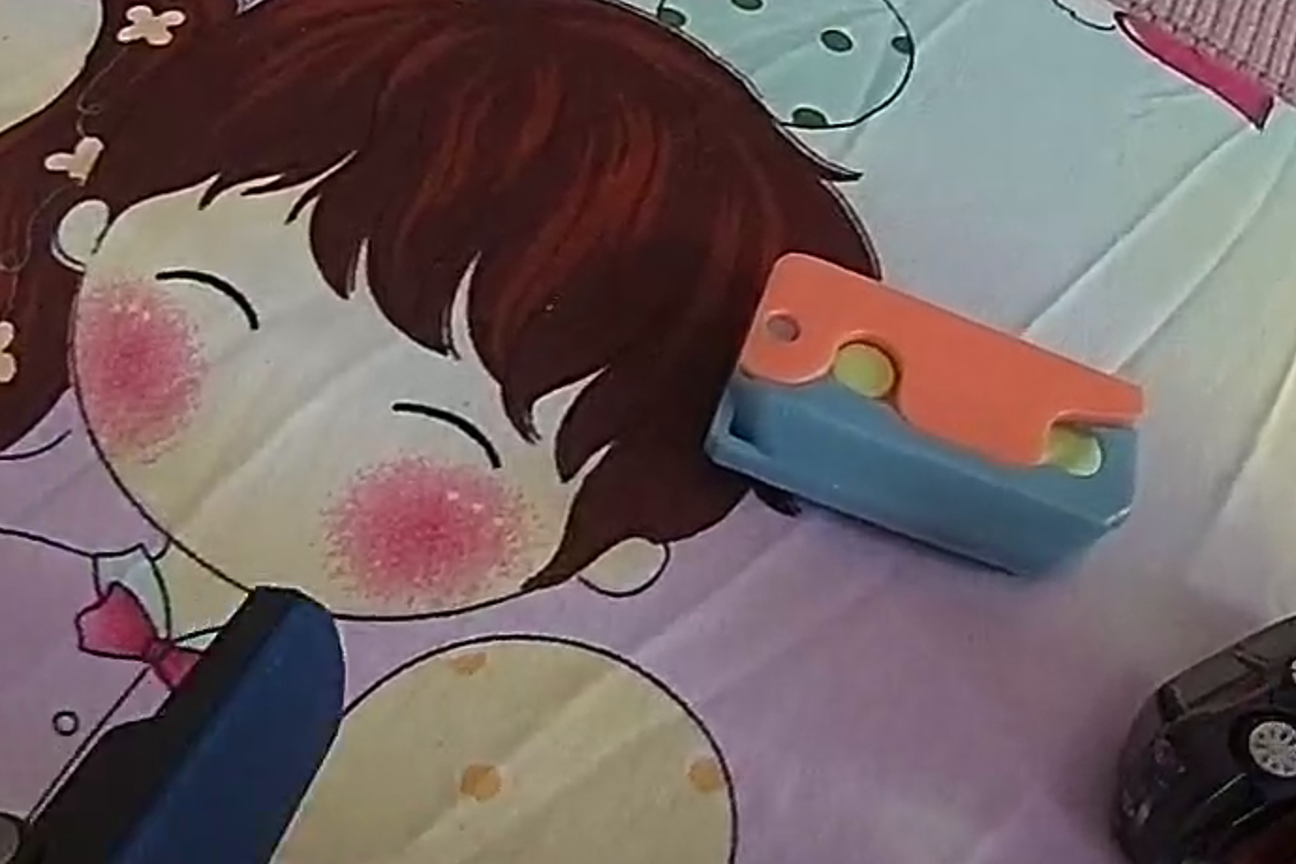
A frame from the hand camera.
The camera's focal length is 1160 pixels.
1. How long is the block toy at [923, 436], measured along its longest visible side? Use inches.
2.7
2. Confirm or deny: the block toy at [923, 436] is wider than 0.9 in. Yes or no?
yes
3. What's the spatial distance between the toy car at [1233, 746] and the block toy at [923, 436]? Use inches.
2.6
